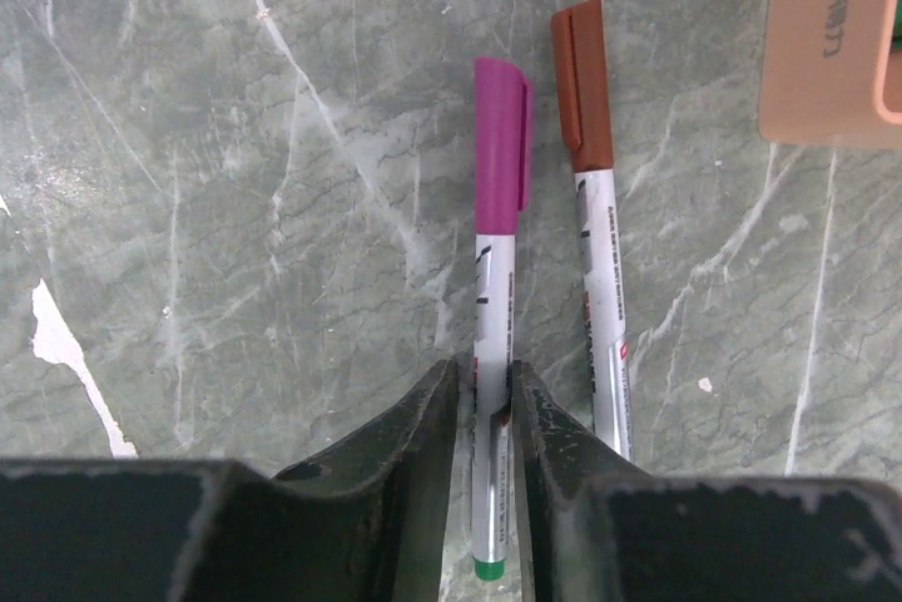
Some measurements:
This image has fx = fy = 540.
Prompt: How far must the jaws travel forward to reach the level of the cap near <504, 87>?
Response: 4.0 cm

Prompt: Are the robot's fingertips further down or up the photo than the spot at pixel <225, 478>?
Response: up

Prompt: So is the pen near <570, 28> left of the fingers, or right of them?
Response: right

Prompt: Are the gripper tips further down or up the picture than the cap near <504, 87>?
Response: down

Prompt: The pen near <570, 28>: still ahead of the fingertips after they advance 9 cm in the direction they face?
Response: nope

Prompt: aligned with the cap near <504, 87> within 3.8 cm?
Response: nope

